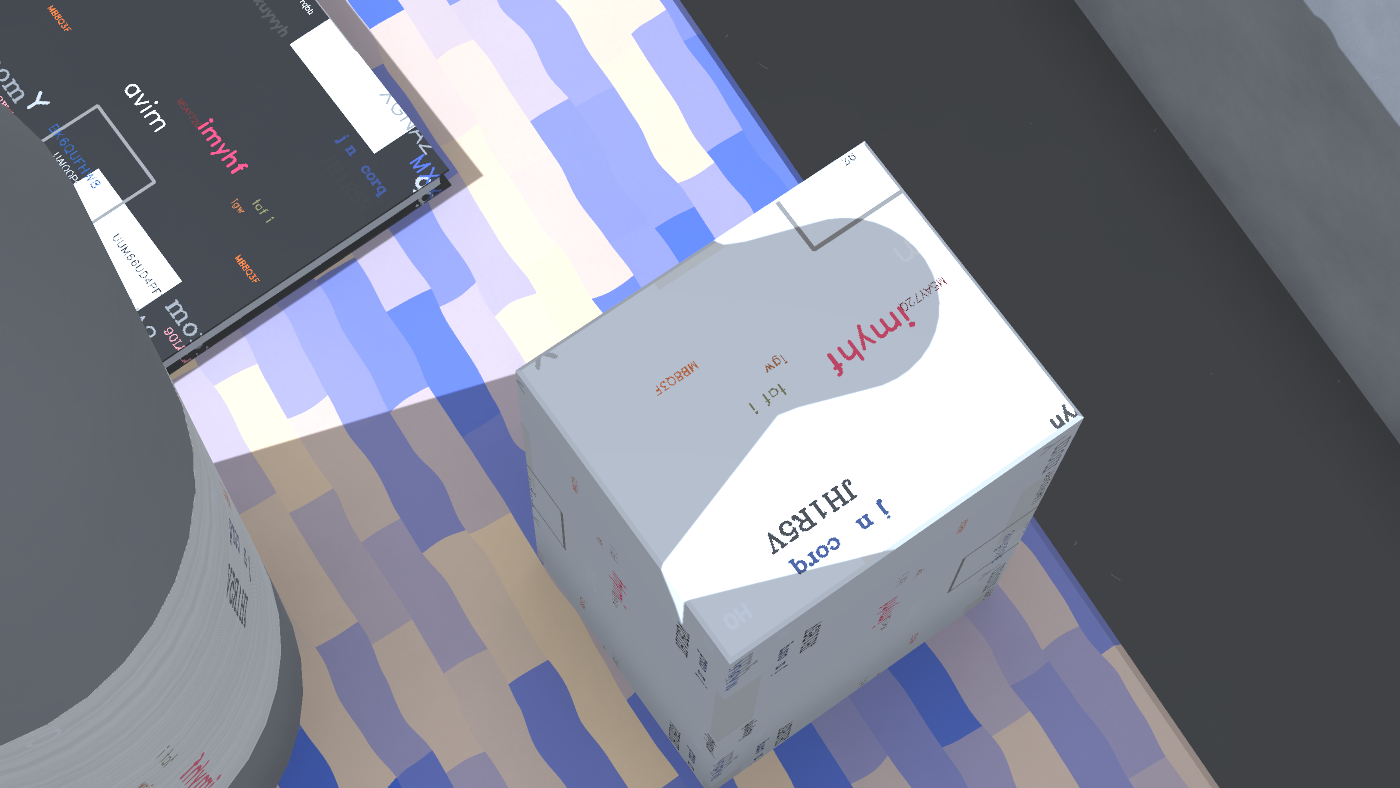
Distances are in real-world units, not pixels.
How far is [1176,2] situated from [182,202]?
71.1 centimetres

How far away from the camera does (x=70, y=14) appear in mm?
627

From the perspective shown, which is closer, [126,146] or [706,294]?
[706,294]

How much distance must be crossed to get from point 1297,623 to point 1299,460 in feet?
0.257

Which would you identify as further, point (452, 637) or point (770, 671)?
point (452, 637)

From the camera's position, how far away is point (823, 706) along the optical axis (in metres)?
0.579

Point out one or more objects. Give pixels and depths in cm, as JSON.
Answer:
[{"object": "box", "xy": [787, 462], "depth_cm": 47.3}]

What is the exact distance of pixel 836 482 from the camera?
47.2cm

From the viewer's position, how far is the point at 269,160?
2.023ft

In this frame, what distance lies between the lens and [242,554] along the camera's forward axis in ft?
1.635

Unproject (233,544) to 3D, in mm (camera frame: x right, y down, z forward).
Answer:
(-84, 27, 486)

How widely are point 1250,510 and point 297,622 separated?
740mm

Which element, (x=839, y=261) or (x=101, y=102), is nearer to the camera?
(x=839, y=261)

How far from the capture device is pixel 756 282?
48.3 centimetres

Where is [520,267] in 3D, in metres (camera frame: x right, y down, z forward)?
(-0.041, -0.029, 0.620)

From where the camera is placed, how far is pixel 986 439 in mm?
475

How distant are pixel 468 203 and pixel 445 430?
5.5cm

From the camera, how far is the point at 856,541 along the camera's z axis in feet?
1.537
